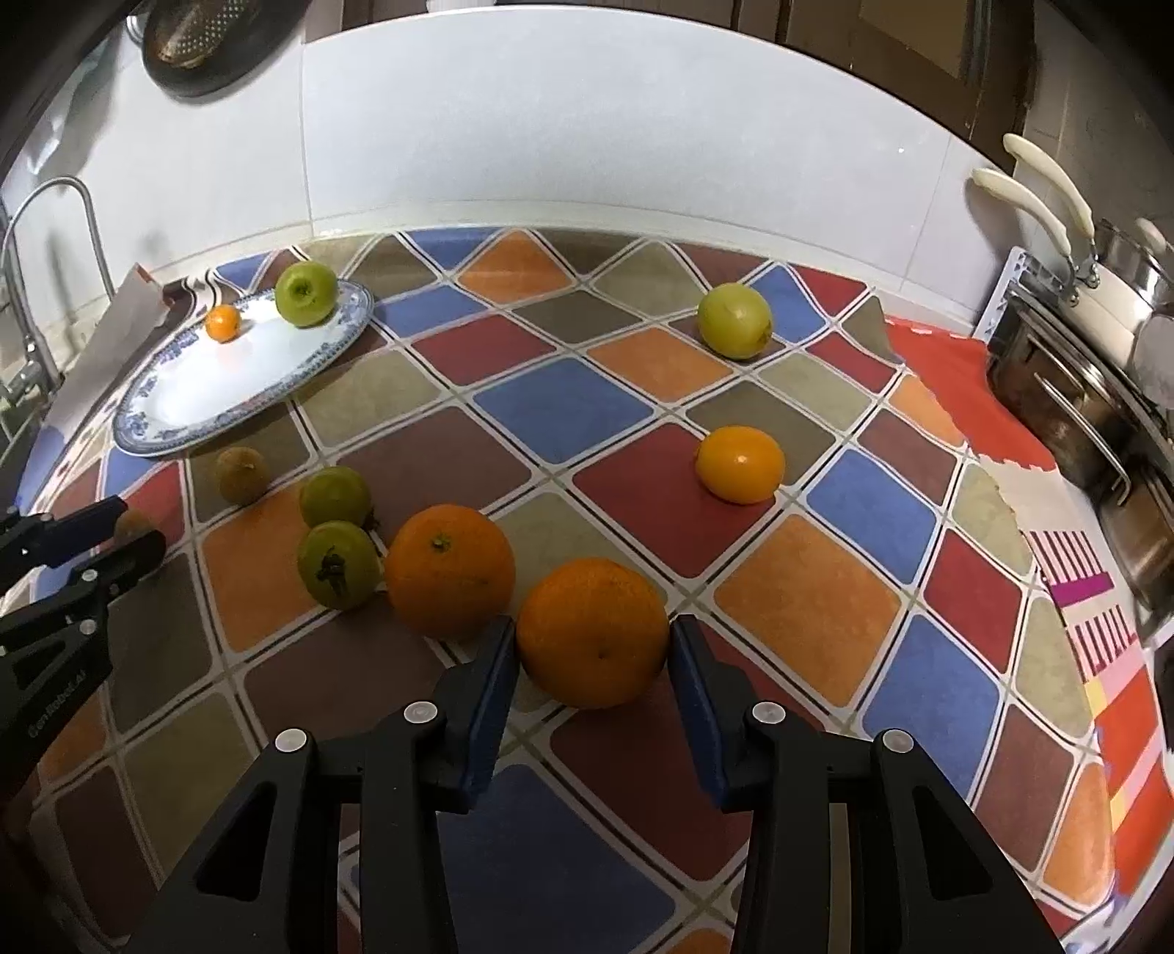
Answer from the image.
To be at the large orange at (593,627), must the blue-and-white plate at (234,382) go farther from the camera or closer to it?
Closer

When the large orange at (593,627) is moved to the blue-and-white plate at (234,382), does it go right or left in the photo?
Left

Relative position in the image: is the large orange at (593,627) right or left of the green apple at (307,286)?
Right

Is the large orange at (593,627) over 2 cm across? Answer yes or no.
Yes

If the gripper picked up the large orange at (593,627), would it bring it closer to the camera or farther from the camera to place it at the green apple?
Farther

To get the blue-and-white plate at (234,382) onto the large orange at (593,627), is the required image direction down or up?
Down

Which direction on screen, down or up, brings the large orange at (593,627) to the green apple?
Up

